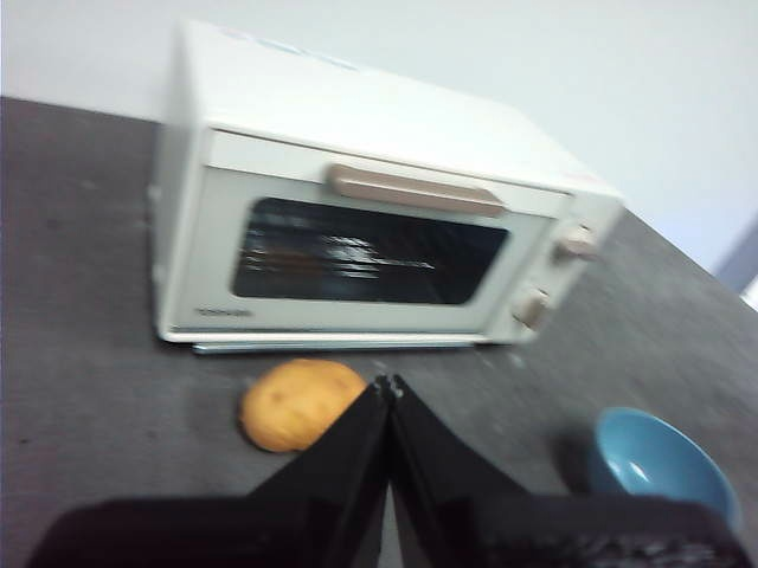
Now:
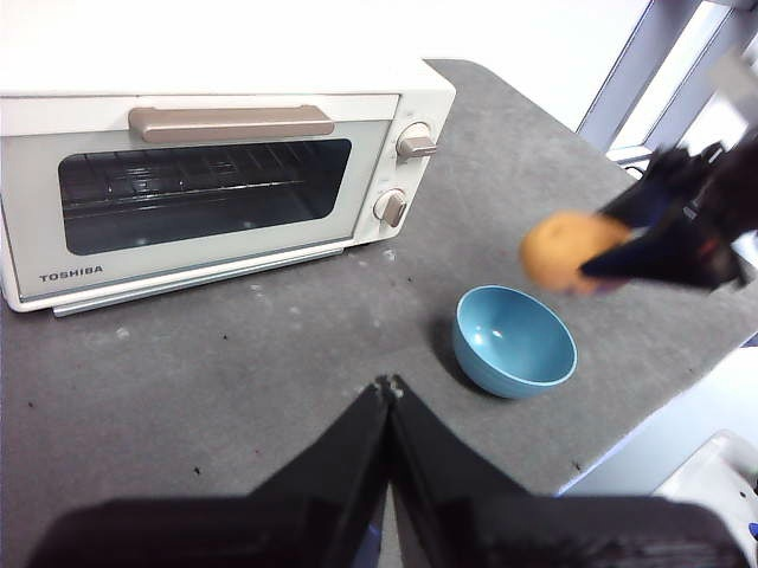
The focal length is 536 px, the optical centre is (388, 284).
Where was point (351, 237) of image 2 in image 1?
[482, 332]
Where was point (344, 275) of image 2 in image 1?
[468, 371]
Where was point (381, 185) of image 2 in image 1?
[527, 283]
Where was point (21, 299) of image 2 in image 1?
[174, 329]
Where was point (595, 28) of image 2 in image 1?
[735, 181]
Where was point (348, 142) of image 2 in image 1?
[506, 233]
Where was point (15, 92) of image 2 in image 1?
[235, 129]
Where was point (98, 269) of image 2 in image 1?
[248, 313]
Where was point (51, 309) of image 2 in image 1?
[193, 344]
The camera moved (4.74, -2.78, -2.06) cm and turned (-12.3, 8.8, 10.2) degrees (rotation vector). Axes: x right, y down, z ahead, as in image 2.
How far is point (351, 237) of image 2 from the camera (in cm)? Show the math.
In image 1: (482, 332)
Lens distortion: small
With the camera's turn undone = (482, 332) rotated by (12.3, -8.8, -10.2) degrees = (396, 207)
Shift in x = 396 − 351 = 45 px
Pixels from centre = 396 − 388 = 8 px
Depth = (focal length × move right − pixels from centre × move ahead) / shift = (536 × 4.74 − 8 × (-2.06)) / 45 = (2540.64 − (-16.48)) / 45 = 2557.12 / 45 = 56.8 cm
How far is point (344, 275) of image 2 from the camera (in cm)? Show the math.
In image 1: (468, 371)
Lens distortion: small
With the camera's turn undone = (468, 371) rotated by (12.3, -8.8, -10.2) degrees = (389, 247)
Shift in x = 389 − 344 = 45 px
Pixels from centre = 389 − 388 = 1 px
Depth = (focal length × move right − pixels from centre × move ahead) / shift = (536 × 4.74 − 1 × (-2.06)) / 45 = (2540.64 − (-2.06)) / 45 = 2542.7 / 45 = 56.5 cm
